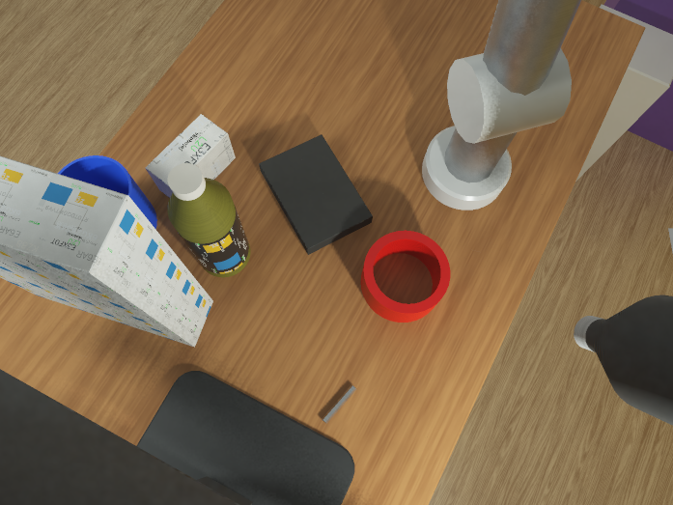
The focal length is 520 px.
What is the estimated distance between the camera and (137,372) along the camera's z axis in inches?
22.97

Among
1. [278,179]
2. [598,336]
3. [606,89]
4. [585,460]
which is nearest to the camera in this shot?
[598,336]

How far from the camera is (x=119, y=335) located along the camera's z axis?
1.957ft

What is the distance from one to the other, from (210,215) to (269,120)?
0.256 m

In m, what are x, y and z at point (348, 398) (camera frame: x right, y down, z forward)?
(0.013, 0.162, 0.575)

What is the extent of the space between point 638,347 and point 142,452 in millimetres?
390

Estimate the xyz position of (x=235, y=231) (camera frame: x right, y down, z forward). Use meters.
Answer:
(-0.104, -0.022, 0.537)

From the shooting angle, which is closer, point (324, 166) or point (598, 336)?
point (598, 336)

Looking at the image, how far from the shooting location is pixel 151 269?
16.34 inches

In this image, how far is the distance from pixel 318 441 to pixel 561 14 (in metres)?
0.457

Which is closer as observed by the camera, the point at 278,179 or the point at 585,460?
the point at 278,179

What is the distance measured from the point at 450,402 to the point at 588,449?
112.9cm

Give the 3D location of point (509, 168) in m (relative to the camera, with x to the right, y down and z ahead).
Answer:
(0.212, -0.103, 0.643)

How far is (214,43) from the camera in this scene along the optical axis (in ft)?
2.418

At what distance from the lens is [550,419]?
149.0cm

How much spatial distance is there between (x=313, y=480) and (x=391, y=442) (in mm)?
93

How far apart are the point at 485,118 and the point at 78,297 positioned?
413 millimetres

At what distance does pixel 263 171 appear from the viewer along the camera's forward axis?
64.9 centimetres

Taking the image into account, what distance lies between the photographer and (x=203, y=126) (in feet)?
2.048

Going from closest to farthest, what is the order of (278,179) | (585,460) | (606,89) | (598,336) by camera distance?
(598,336)
(278,179)
(606,89)
(585,460)

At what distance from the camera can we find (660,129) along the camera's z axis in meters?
1.744

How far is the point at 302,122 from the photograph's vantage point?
698 millimetres
